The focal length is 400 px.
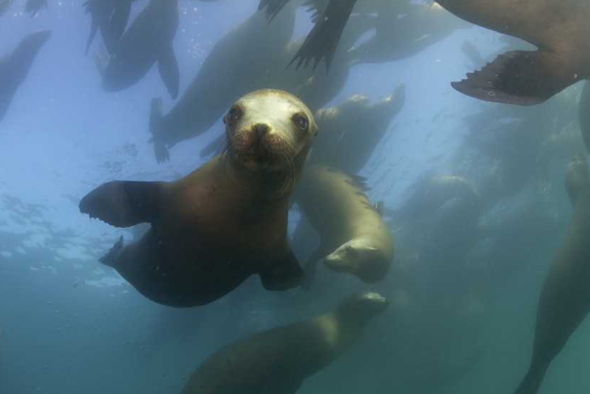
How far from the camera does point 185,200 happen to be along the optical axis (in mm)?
2781

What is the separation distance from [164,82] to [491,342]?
23513 millimetres

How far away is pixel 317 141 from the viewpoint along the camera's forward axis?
7.00 meters

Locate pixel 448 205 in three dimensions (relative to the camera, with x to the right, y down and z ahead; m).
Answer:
(5.28, 0.32, 13.83)

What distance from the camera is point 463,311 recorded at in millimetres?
15818

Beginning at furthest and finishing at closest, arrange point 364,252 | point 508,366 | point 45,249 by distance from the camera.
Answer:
point 508,366 → point 45,249 → point 364,252

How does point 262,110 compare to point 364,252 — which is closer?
point 262,110

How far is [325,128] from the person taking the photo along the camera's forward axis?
6.93 m

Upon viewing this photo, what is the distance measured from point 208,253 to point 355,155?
18.8 feet

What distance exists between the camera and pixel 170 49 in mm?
7647

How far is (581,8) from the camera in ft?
9.91

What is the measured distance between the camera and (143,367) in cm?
2502

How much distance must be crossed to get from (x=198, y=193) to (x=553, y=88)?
2.68 meters

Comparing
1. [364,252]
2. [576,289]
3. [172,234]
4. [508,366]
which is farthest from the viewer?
[508,366]

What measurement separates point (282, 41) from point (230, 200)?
16.4ft

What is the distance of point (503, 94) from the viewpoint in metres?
2.86

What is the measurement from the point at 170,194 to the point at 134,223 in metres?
0.32

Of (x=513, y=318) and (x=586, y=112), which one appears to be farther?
(x=513, y=318)

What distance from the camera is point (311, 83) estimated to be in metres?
6.38

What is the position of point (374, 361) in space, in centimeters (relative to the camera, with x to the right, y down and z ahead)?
(286, 598, 1436)

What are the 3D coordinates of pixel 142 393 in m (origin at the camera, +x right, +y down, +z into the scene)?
(-12.71, 16.39, 32.29)

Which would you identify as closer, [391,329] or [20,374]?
[391,329]

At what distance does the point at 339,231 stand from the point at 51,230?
1592 centimetres
